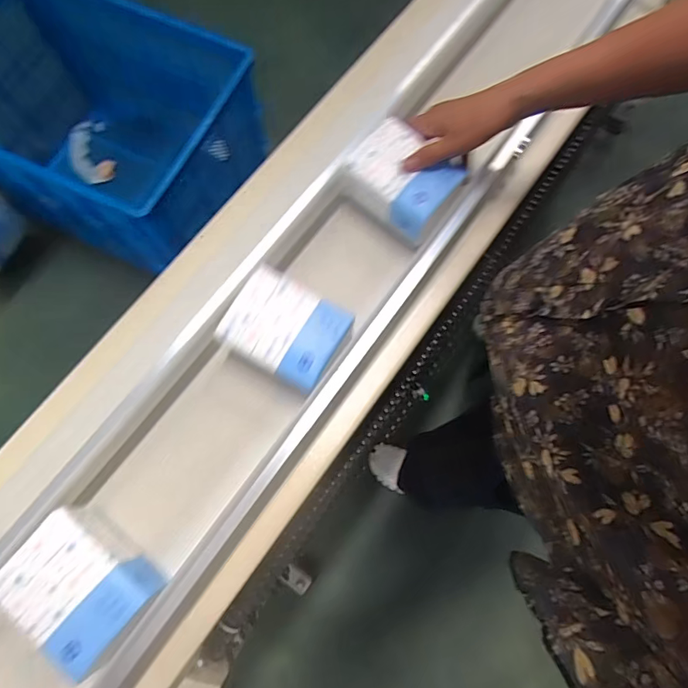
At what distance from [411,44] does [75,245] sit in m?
1.361

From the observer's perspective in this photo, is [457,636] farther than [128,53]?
No

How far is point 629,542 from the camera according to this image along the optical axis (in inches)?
7.95

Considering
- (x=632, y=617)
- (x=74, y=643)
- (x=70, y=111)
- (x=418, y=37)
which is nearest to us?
(x=632, y=617)

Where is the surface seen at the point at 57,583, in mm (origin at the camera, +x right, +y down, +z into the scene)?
(-248, 207, 401)

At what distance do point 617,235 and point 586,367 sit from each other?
0.092m

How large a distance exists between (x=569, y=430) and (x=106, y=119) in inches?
76.25

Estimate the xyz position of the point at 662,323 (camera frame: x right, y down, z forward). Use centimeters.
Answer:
(15.2, -1.0, 22.0)

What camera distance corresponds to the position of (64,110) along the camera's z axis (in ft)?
5.183

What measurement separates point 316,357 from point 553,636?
0.302 metres

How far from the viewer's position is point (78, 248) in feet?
5.171

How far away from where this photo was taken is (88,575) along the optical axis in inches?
15.96

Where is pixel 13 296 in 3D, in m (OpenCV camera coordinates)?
(-1.156, -0.166, 1.616)

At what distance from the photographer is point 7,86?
1401 millimetres

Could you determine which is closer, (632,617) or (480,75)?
(632,617)

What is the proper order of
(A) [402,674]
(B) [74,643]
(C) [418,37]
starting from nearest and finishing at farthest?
1. (B) [74,643]
2. (C) [418,37]
3. (A) [402,674]

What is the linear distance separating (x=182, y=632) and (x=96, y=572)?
0.376ft

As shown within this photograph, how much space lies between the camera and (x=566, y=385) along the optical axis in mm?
295

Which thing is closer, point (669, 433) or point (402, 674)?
point (669, 433)

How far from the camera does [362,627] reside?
124.8 cm

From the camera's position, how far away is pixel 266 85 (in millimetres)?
1509

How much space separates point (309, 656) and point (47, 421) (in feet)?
3.440

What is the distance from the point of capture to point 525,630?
121.7 cm
